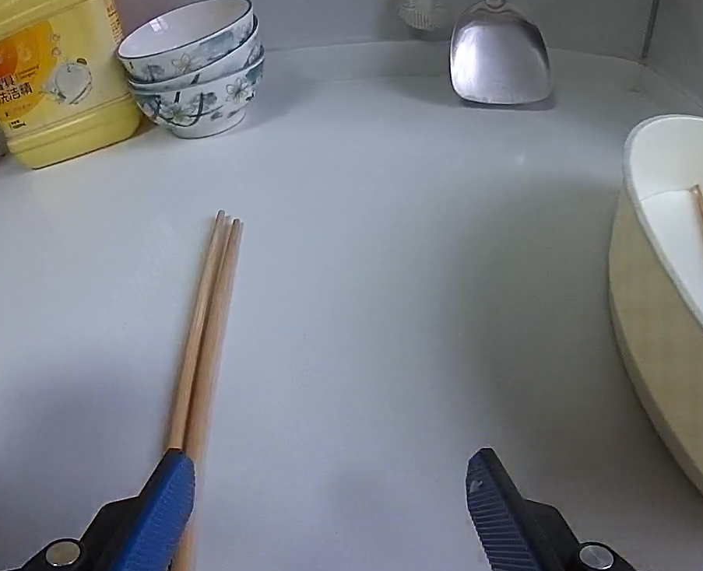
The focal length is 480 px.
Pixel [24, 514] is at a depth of 16.7 cm.
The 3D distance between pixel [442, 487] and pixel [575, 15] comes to 49.4 cm.
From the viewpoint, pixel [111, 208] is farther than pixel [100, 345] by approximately 9.0 cm.
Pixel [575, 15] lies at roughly 42.0 cm from the camera.
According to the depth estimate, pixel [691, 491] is 16.6 cm from the camera.
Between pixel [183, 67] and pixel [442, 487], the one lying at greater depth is pixel [183, 67].
